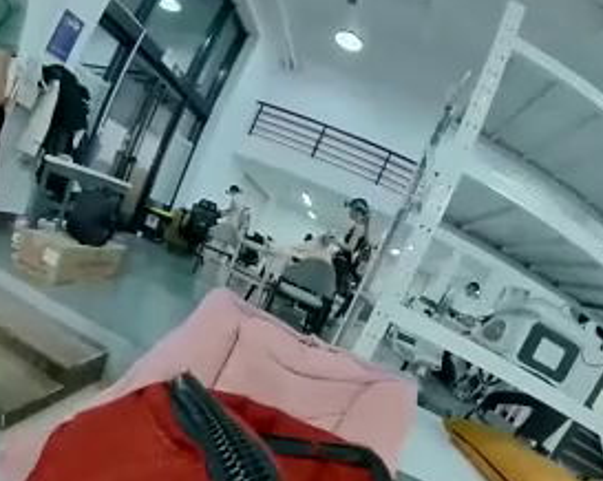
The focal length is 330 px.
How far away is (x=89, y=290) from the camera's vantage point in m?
1.999

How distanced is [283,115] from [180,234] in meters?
3.126

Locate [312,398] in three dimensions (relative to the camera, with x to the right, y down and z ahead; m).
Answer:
(0.031, 0.377, 0.741)

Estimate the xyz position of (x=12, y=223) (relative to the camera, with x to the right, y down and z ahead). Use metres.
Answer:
(-2.582, -0.323, 2.507)

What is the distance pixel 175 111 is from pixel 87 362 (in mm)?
4836

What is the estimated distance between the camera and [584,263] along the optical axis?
3.011 feet

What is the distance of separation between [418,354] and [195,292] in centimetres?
231.8

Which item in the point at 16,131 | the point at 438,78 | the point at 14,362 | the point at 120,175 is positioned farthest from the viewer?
the point at 438,78

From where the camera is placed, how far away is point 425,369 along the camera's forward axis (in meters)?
3.109

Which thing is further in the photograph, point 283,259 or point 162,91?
point 162,91

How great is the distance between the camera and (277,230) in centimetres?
664.1

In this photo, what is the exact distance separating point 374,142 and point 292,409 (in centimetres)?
622.0

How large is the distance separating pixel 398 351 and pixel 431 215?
278.0 cm

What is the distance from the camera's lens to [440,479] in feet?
2.502

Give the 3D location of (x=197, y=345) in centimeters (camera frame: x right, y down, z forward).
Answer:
(-26.0, 25.3, 77.5)

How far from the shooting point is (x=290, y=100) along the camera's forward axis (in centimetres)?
661.7

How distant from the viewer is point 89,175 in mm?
2357

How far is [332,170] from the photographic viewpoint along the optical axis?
6448mm

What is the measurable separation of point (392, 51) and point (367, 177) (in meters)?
2.237

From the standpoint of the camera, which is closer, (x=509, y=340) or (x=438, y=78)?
(x=509, y=340)

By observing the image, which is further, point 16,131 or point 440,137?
point 16,131

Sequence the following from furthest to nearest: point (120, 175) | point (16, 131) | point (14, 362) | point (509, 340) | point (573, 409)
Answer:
point (120, 175) > point (16, 131) > point (14, 362) > point (509, 340) > point (573, 409)

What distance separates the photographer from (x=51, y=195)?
2.333m
